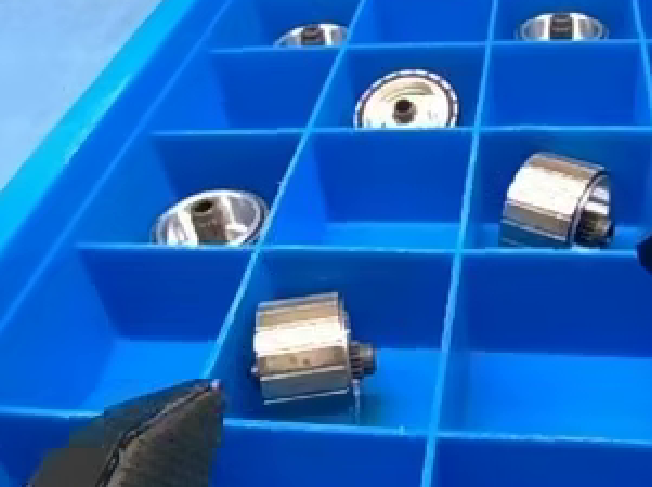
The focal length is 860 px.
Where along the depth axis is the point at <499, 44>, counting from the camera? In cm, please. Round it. It's about 28 cm away.
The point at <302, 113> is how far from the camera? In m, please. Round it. About 0.30 m from the camera.
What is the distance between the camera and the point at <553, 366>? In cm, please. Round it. It's 21 cm away.
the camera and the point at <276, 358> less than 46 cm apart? yes
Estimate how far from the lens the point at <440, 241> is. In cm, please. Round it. Roughly 25 cm.
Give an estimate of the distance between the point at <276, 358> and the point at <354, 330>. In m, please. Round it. Around 0.04 m.
